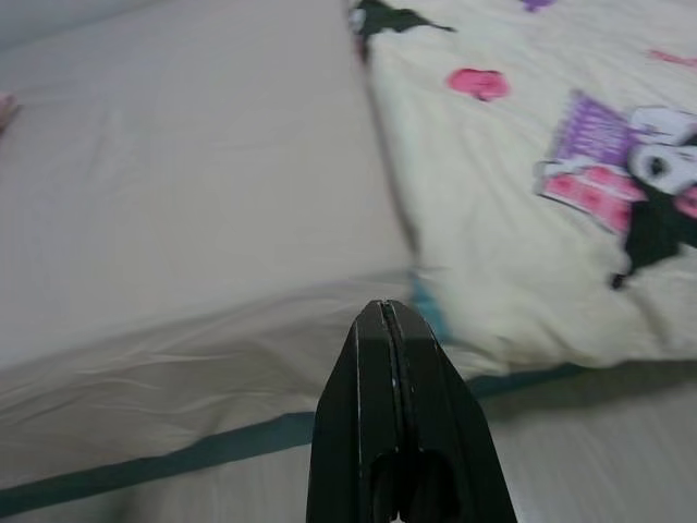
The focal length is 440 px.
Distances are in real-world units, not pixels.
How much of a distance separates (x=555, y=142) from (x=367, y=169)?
9.17 inches

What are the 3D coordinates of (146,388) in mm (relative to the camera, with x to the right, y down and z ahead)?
(-251, 163, 552)

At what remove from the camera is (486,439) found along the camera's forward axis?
0.234ft

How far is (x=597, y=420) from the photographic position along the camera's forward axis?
2.706 feet

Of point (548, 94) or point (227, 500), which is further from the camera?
point (227, 500)

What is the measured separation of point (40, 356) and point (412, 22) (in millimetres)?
733

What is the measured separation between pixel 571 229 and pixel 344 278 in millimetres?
250

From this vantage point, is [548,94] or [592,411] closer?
[548,94]

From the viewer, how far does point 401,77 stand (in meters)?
0.641

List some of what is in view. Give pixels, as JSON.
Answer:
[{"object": "floor", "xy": [611, 446]}]

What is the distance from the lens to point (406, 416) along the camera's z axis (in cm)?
7.2

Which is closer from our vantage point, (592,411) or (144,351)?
(144,351)

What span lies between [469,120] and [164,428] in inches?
23.45

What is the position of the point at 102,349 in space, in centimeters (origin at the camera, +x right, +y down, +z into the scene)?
(-28.0, 10.4, 50.6)

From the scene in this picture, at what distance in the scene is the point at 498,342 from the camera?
45.8 cm

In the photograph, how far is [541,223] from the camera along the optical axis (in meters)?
0.472

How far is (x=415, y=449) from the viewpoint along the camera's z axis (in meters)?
0.067

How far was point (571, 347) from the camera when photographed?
0.469 metres
